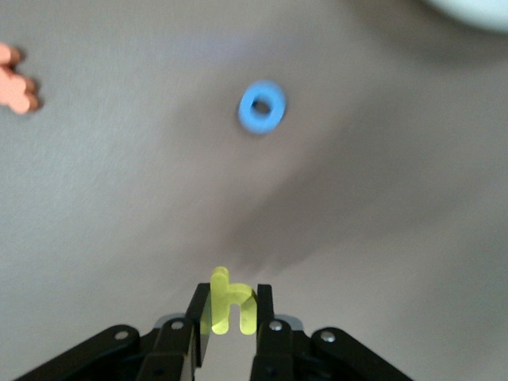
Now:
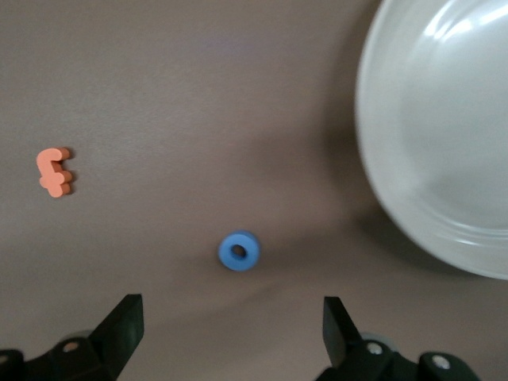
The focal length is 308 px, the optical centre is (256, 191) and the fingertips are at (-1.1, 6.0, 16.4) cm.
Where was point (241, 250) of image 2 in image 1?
[264, 107]
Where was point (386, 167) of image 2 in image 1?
out of view
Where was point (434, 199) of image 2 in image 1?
out of view
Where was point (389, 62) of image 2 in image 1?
out of view
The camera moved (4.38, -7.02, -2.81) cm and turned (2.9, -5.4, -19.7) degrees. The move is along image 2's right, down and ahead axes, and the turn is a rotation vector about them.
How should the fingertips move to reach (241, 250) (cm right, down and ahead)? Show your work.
In image 1: (264, 107)
Lens distortion: small
With the camera's turn undone = (264, 107) rotated by (-2.9, 5.4, 19.7) degrees = (318, 135)
Parallax in y = 135 - 250 = -115 px
Pixels from centre = 135 - 191 = -56 px
Depth = (focal length · move down - pixels from centre · move ahead) / parallax = (308 · (-7.02) - (-56) · (-2.81)) / (-115) = (-2162.16 - 157.36) / (-115) = -2319.52 / (-115) = 20.2 cm
Right of the camera = (x - centre x) · depth / focal length = (241 - 256) · 20.2 / 308 = -1.0 cm
Down from the camera = (y - centre y) · depth / focal length = (250 - 191) · 20.2 / 308 = 3.9 cm
From the fingertips = (right, down, depth) - fingertips = (-1.0, 3.9, 20.2) - (-1.1, 6.0, 16.4) = (0.1, -2.1, 3.8) cm
Would the fingertips close on that exact spot? no
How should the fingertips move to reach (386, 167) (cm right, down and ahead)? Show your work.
In image 1: out of view, so can't triangulate
Depth ≈ 16.8 cm
Right of the camera = (x - centre x) · depth / focal length = (386 - 256) · 16.8 / 308 = 7.1 cm
Down from the camera = (y - centre y) · depth / focal length = (167 - 191) · 16.8 / 308 = -1.3 cm
From the fingertips = (right, down, depth) - fingertips = (7.1, -1.3, 16.8) - (-1.1, 6.0, 16.4) = (8.2, -7.3, 0.4) cm
Would the fingertips close on that exact spot? no
